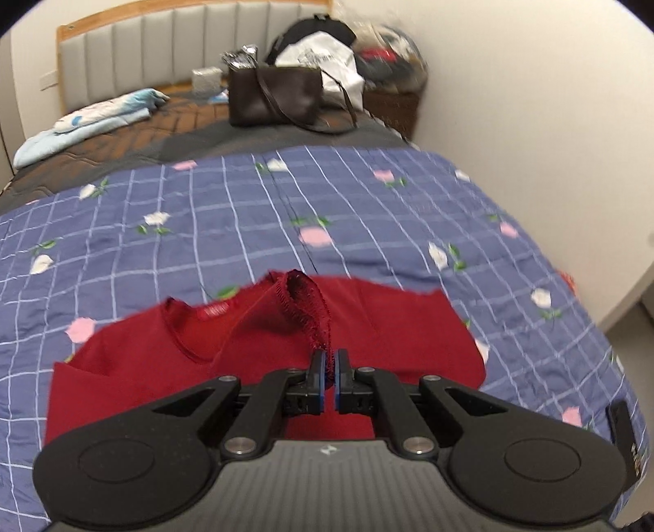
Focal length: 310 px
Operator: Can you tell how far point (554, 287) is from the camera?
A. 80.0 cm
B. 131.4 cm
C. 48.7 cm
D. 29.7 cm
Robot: C
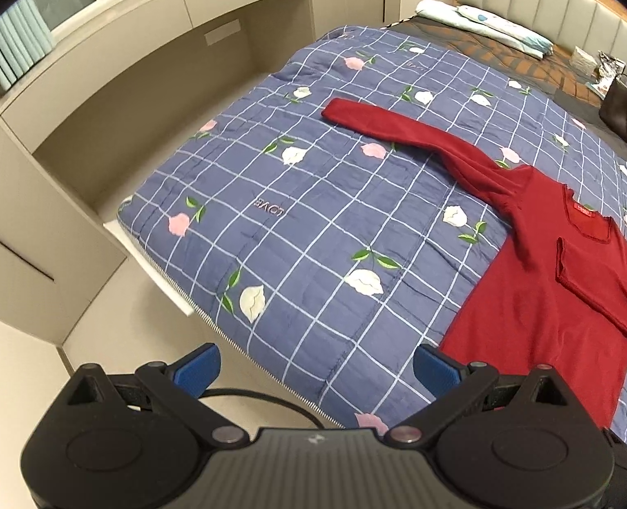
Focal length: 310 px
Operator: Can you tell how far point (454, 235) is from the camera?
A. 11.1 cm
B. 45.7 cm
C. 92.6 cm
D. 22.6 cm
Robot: B
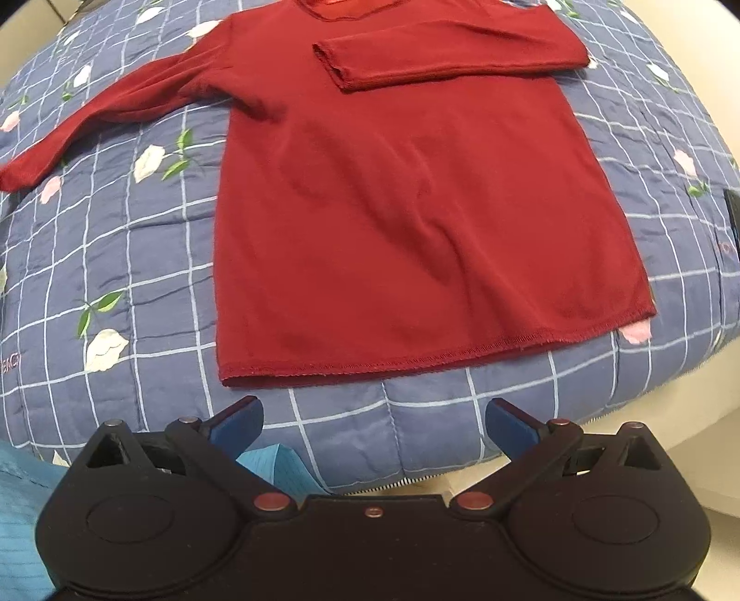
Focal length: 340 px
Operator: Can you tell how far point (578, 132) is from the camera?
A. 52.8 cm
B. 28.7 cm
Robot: B
